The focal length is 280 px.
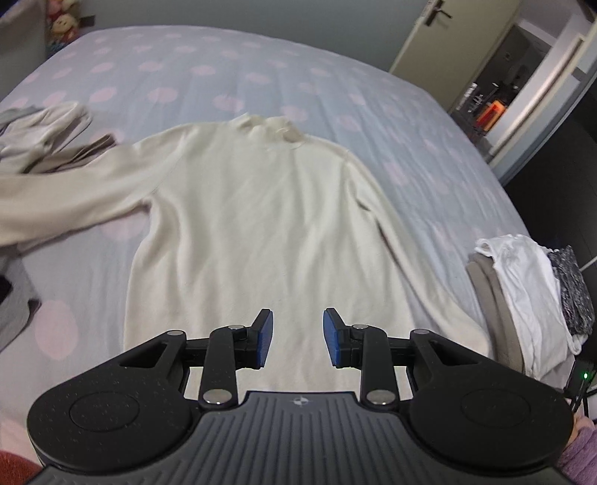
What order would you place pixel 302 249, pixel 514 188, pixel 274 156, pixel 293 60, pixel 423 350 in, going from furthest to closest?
1. pixel 514 188
2. pixel 293 60
3. pixel 274 156
4. pixel 302 249
5. pixel 423 350

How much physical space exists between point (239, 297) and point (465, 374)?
0.285 metres

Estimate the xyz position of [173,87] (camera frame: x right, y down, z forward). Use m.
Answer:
(-0.285, -0.370, 0.509)

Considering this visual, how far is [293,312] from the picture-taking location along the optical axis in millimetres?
335

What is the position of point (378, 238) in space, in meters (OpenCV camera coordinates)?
(0.131, -0.020, 0.447)

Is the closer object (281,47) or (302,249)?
(302,249)

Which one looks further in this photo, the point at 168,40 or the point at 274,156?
the point at 168,40

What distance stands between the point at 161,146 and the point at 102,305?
11.07 inches

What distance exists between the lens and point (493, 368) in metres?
0.063

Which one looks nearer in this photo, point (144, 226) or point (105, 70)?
point (144, 226)

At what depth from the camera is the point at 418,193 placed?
573 mm

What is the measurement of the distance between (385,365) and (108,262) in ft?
1.104

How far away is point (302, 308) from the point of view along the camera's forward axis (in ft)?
1.120

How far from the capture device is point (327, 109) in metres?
0.647

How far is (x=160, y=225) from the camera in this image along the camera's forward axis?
0.328m

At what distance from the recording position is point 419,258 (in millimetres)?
458

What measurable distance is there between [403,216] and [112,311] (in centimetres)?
50.0

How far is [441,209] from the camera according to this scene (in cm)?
57.5

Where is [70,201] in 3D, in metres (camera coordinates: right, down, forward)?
(-0.312, -0.068, 0.283)

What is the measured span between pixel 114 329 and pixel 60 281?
10.3cm

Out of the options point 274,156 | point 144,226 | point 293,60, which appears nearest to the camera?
point 144,226

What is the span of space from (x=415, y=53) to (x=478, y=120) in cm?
203.4

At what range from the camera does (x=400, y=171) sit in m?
0.598
